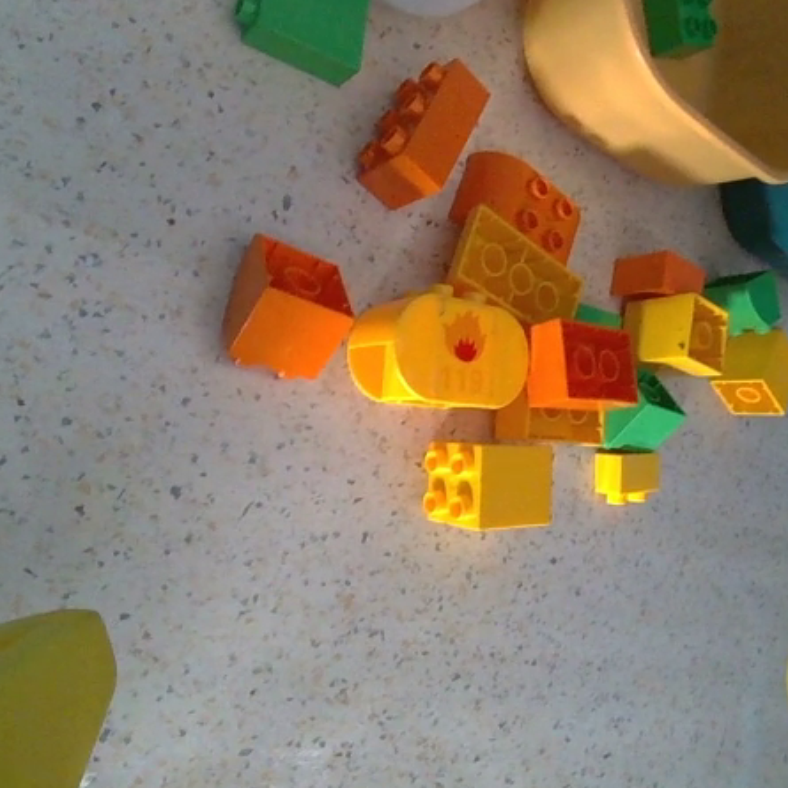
If the yellow lego at (484, 486) were moved halfway toward the green lego at (303, 16), would it then be right of the green lego at (303, 16) in the camera's view?
Answer:
yes
If y coordinates were measured upward from the bottom edge of the photo, which of the green lego at (303, 16) or the yellow lego at (484, 486) would have the larger y?
Answer:
the green lego
